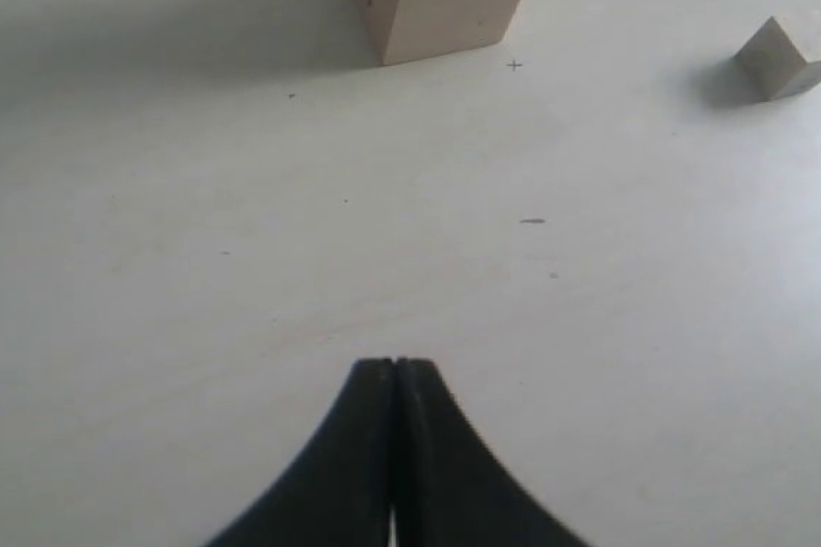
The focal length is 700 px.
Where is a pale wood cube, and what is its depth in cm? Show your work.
Position in the image: (800, 48)
Endpoints: (769, 19), (817, 84)
Span in pixels = sqrt((817 - 769)^2 + (84 - 19)^2) = 81 px
Actual span ≈ 5.3 cm
Distance from the camera = focal length * actual span / span in pixels = 700 * 5.3 / 81 = 45.8 cm
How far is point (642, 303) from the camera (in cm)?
37.4
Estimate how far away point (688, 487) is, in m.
0.335
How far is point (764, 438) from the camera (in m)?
0.351
